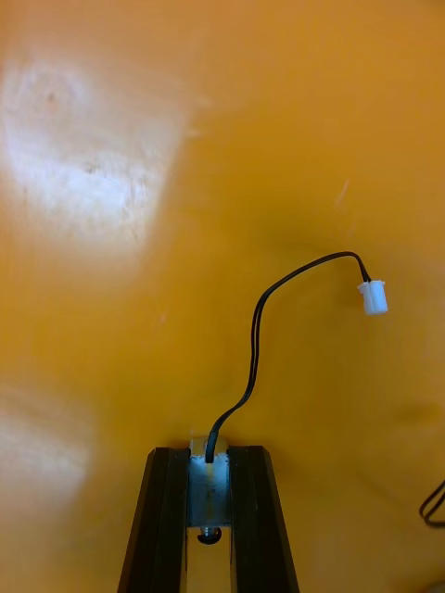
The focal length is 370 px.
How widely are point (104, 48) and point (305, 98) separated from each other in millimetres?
53

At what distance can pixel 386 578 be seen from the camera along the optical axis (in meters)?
0.11

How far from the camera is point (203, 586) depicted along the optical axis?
4.36 inches

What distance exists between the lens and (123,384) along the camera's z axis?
0.10 meters

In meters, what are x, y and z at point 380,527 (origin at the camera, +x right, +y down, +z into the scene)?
(0.049, 0.071, 0.106)

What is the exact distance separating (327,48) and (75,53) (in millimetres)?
64

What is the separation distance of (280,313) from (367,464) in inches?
2.02

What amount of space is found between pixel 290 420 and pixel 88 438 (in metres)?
0.06

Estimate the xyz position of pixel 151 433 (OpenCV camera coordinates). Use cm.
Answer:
(-1.8, 4.2, 10.4)

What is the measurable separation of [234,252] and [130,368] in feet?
0.14

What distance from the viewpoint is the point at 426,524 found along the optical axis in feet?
0.35

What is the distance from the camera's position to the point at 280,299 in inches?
3.88

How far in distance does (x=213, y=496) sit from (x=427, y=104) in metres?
0.11

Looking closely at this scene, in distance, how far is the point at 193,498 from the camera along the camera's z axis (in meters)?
0.09

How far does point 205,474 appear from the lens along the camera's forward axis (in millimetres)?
96

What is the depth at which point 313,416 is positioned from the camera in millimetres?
102

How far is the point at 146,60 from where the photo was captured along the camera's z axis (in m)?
0.09

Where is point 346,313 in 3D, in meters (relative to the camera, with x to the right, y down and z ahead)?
(0.036, 0.007, 0.099)
